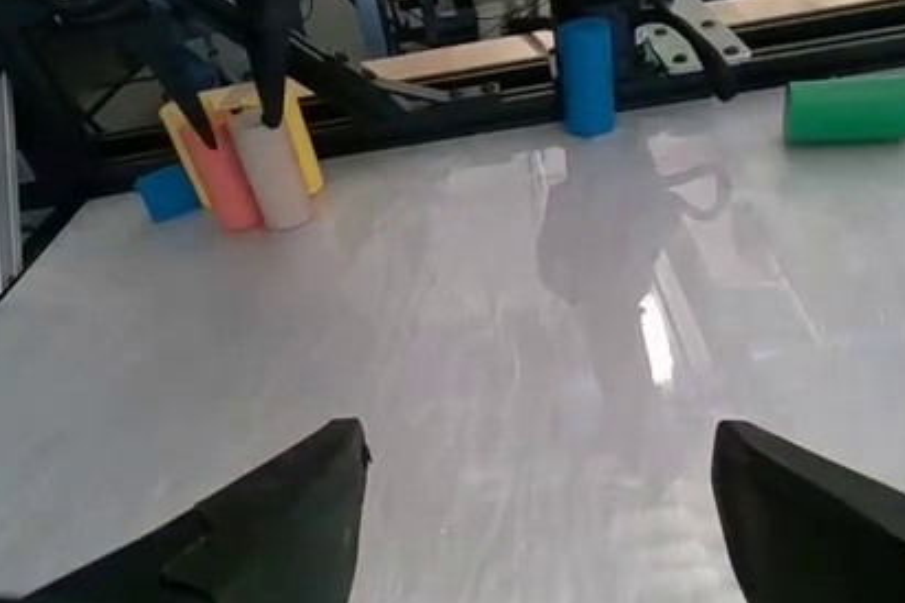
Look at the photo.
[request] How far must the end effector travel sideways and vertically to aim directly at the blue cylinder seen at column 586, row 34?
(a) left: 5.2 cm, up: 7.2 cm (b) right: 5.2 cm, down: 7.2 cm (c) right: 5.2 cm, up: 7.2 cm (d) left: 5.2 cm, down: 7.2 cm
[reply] c
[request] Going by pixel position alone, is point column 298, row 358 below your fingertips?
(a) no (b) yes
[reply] a
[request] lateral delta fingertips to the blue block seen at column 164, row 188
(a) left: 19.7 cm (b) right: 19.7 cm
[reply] a
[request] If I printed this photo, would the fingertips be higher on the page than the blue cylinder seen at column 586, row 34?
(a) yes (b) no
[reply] b
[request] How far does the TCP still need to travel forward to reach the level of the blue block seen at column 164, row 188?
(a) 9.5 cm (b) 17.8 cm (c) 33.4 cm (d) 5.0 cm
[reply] c
